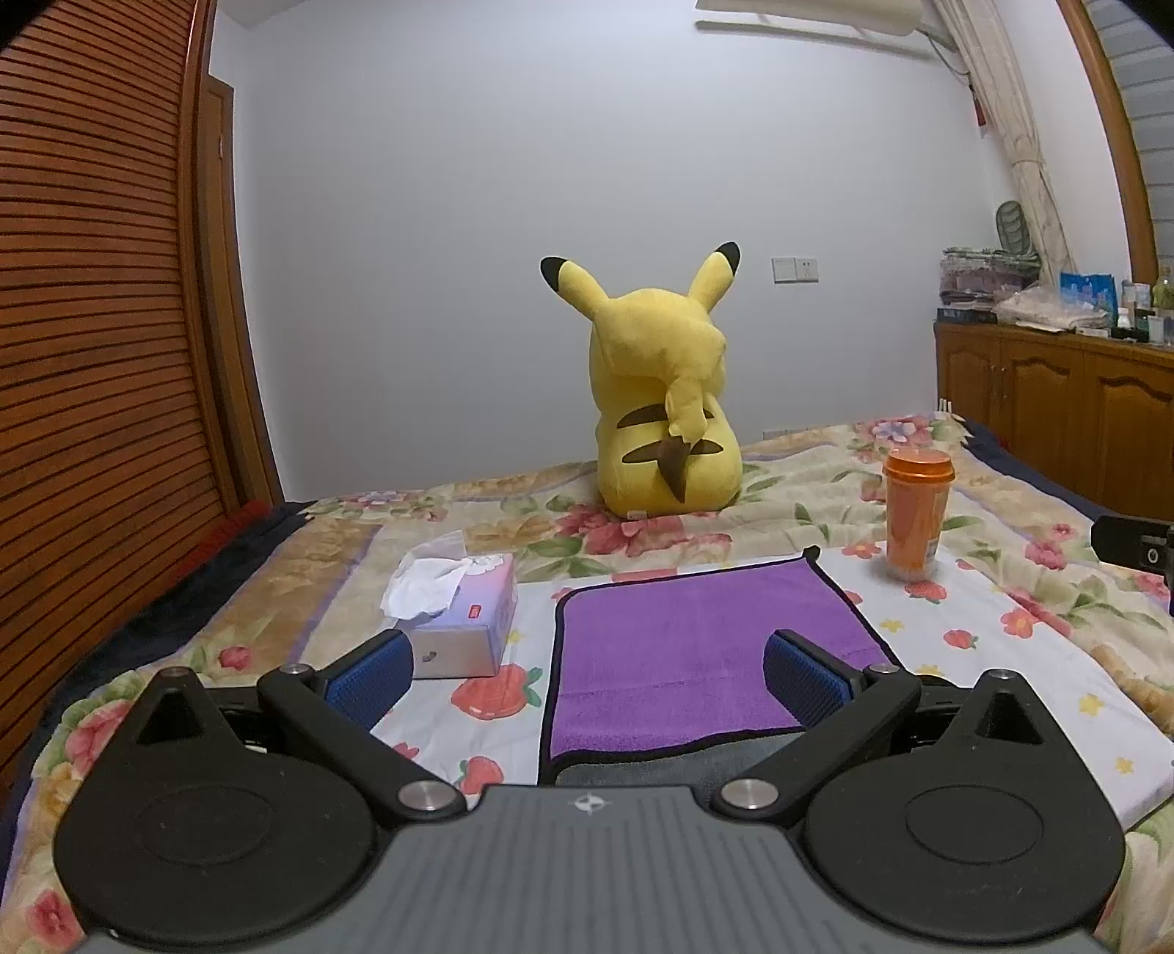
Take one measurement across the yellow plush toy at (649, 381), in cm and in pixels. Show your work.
Physical size ≈ 35.0 cm
Opposite edges: (642, 289), (661, 514)
Apparent size = √((661 - 642)² + (514 - 289)²) = 226 px
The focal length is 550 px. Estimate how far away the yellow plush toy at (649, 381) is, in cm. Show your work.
Depth = focal length · physical size / apparent size = 550 · 35.0 / 226 = 85.2 cm
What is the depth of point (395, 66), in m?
1.37
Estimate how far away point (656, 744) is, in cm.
34.9
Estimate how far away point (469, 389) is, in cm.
178.0
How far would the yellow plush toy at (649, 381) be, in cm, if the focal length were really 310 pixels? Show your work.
Depth = focal length · physical size / apparent size = 310 · 35.0 / 226 = 48.0 cm
